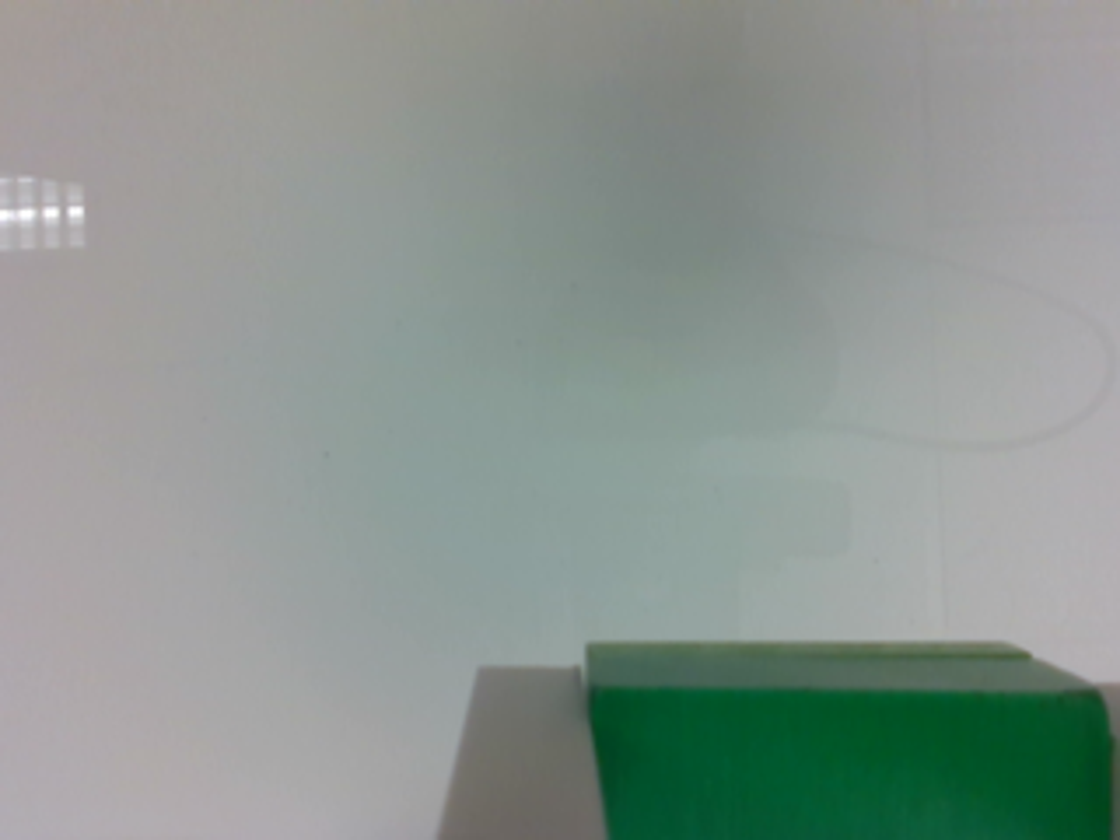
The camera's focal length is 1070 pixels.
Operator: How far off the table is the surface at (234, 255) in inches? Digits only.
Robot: 0.0
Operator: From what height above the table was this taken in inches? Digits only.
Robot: 10.9
